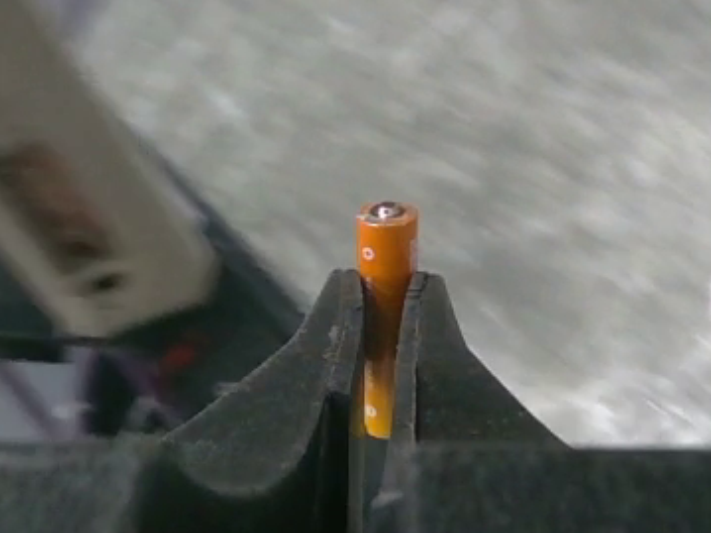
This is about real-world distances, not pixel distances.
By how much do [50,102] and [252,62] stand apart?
0.933 ft

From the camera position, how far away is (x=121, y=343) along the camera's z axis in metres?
0.477

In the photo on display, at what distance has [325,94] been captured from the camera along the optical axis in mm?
453

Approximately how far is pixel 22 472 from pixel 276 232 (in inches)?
16.79

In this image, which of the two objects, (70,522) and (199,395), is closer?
(70,522)

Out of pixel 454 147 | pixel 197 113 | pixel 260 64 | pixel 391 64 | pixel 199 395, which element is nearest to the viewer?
pixel 454 147

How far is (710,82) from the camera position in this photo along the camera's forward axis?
313 millimetres

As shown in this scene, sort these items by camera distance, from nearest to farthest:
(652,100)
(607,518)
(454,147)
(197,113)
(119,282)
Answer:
(607,518)
(119,282)
(652,100)
(454,147)
(197,113)

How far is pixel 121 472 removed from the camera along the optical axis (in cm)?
3.4

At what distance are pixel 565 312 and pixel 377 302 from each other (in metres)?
0.224

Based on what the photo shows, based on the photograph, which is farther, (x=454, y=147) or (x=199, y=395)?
(x=199, y=395)

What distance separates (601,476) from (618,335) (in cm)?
30.5

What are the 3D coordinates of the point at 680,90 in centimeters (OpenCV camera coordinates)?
(12.6, -6.8, 32.0)

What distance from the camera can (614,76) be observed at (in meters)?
0.340

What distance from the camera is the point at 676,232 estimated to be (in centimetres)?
31.4

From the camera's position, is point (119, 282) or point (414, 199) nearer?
point (119, 282)

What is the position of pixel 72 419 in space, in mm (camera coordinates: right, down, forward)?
(-167, 89, 536)

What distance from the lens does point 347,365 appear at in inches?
3.98

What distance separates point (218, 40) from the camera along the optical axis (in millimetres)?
525

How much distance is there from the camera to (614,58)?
1.121 feet

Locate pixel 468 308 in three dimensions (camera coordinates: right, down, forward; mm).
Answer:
(49, 17, 371)

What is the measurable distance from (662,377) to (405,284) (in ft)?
0.667

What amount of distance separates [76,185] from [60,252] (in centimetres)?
2.3
